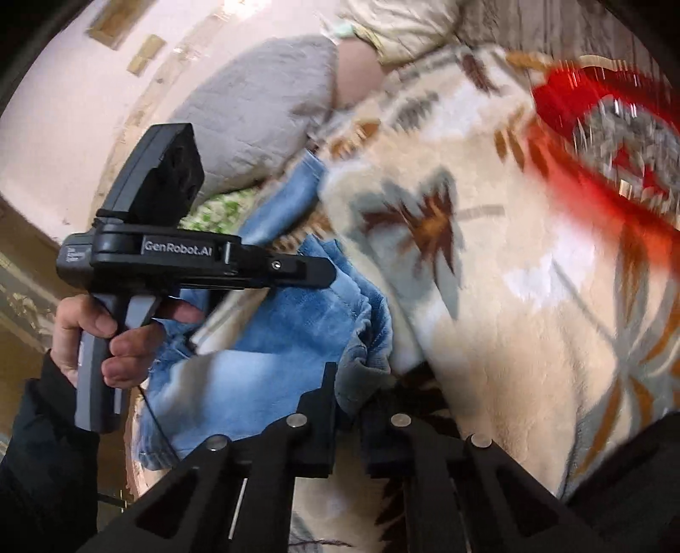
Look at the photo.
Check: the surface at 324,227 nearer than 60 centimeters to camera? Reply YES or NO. YES
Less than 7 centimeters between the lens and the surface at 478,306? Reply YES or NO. NO
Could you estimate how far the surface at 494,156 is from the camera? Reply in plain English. The surface at 494,156 lies at roughly 16.7 centimeters from the camera.
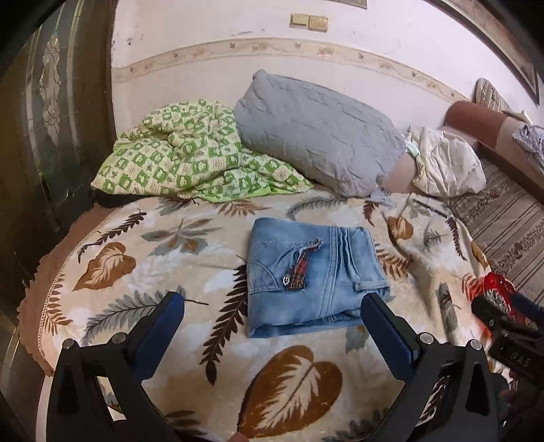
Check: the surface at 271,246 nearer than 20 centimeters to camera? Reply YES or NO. NO
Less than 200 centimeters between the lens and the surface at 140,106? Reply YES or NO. YES
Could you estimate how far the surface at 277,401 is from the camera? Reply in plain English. The surface at 277,401 lies at roughly 19.6 centimeters from the camera.
